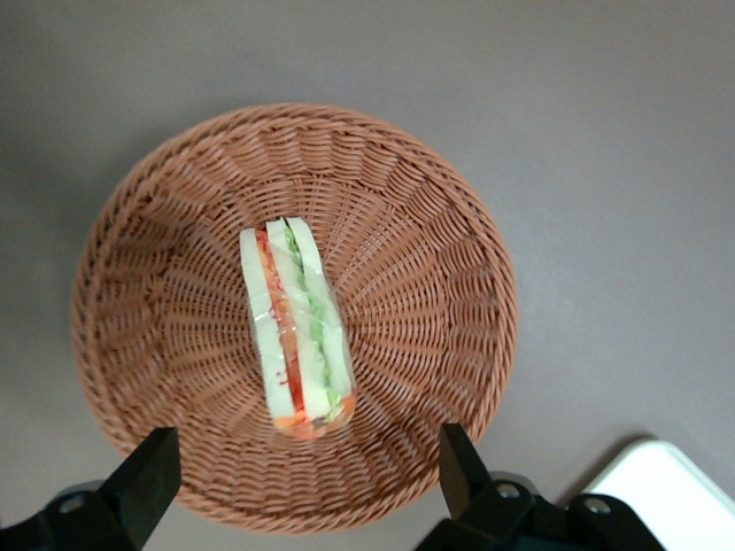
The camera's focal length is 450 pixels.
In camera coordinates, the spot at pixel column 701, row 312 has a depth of 14.9 inches.
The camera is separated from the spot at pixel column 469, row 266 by 12.5 inches.
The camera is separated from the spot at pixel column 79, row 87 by 12.1 inches.
